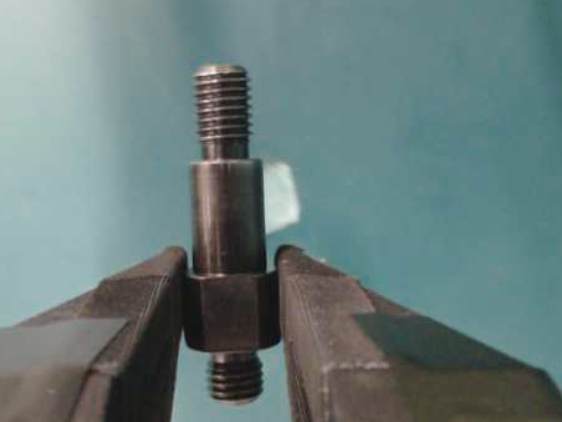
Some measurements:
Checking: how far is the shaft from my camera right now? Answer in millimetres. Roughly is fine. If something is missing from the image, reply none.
143 mm

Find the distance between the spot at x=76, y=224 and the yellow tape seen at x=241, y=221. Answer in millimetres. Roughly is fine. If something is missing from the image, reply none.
none

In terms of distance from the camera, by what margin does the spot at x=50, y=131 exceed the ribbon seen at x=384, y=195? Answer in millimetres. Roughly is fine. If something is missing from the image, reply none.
none

